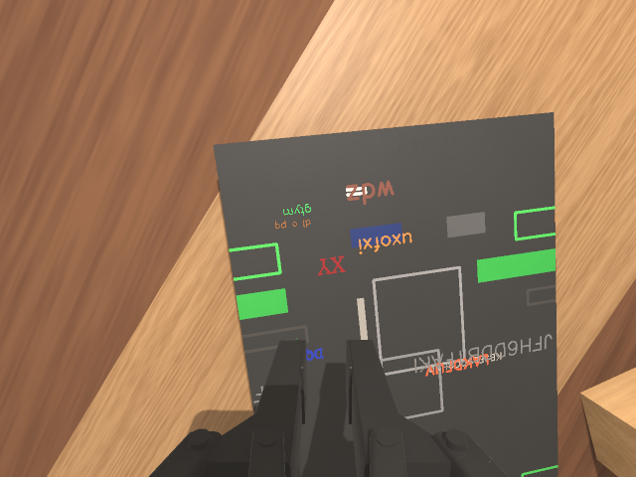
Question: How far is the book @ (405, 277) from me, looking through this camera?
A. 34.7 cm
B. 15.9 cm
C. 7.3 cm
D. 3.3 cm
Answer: B.

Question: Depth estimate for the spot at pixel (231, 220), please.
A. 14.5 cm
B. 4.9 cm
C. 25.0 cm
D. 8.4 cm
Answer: A.

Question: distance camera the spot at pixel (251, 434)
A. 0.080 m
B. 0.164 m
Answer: A.

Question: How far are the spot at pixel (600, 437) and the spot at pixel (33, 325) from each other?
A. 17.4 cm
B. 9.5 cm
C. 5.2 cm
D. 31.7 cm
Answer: D.

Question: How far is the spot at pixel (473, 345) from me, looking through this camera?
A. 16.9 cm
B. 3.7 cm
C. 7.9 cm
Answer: A.

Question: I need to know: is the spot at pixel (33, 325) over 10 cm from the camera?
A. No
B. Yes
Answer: B.

